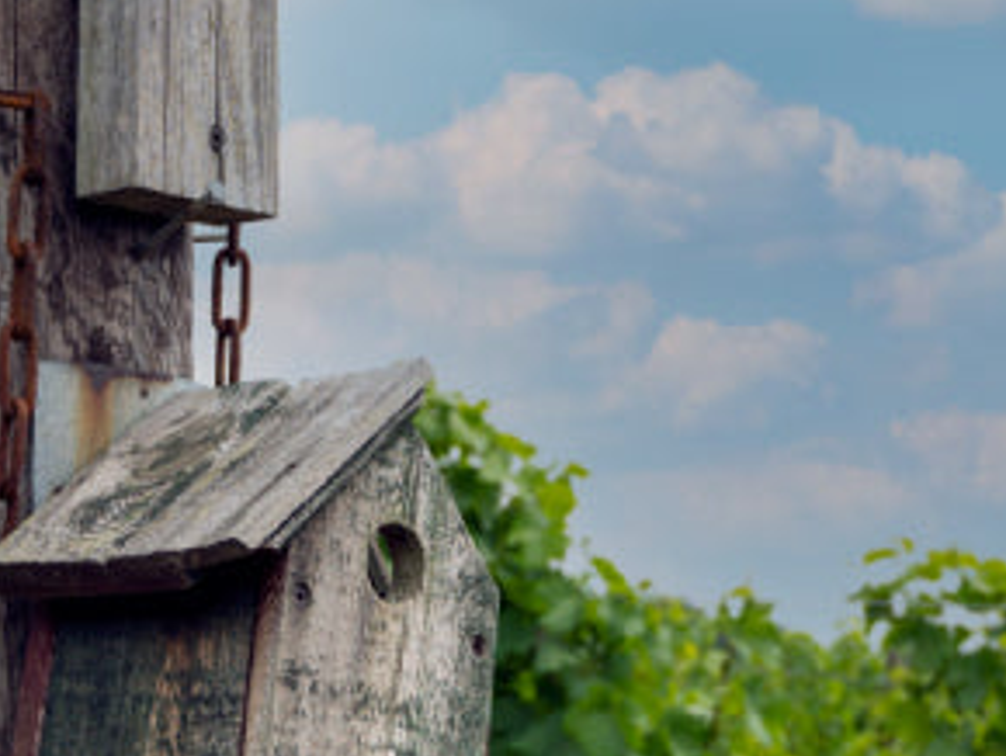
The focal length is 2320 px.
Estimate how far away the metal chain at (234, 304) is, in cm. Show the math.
Endpoints: (232, 222), (231, 387)
Real span ≈ 15.4 cm
Span in the image = sqrt((232 - 231)^2 + (387 - 222)^2) = 165 px
Depth = focal length * real span / span in the image = 2320 * 15.4 / 165 = 216.5 cm
